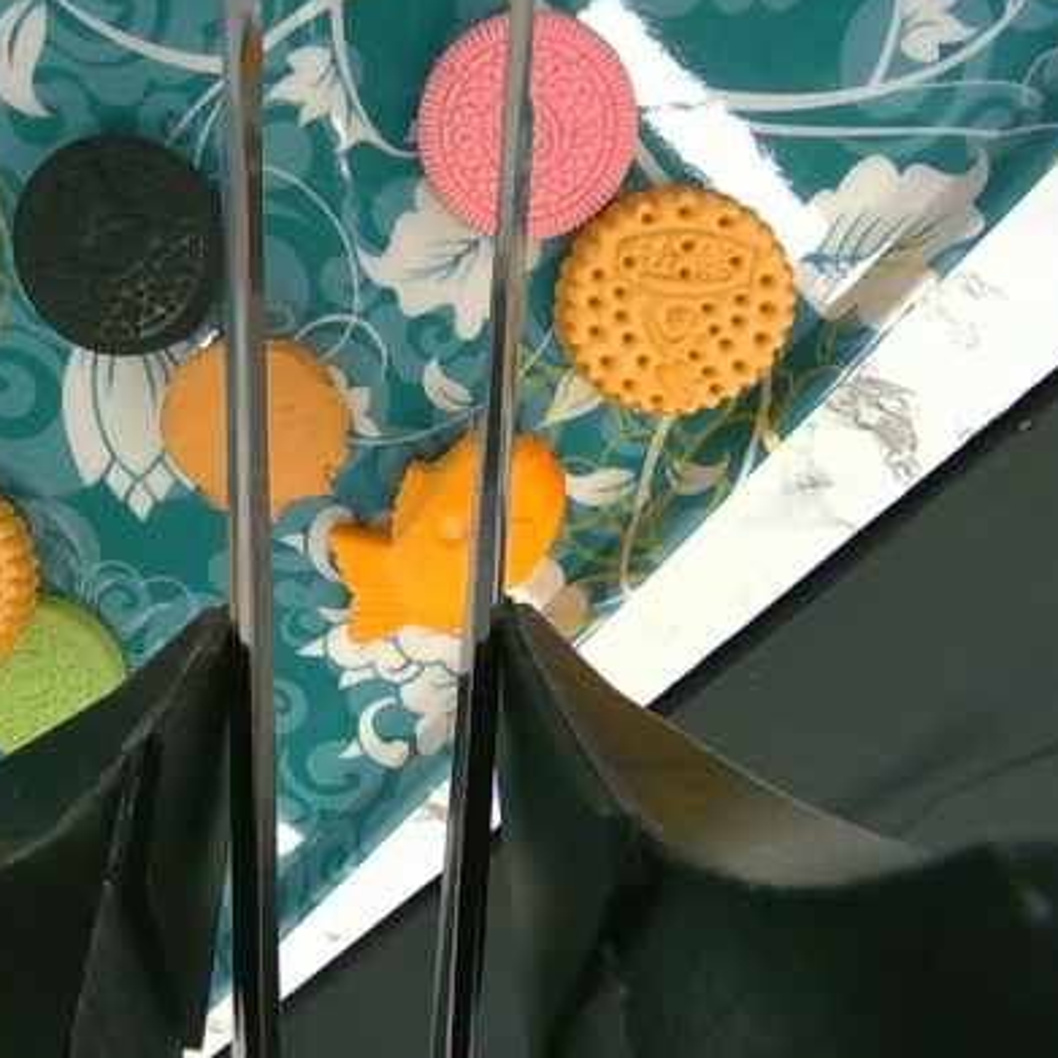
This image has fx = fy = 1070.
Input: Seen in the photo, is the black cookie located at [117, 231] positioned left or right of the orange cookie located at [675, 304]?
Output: Left
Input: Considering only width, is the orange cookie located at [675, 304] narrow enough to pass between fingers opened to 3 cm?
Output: No
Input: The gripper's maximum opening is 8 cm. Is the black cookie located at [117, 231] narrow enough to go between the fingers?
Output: Yes
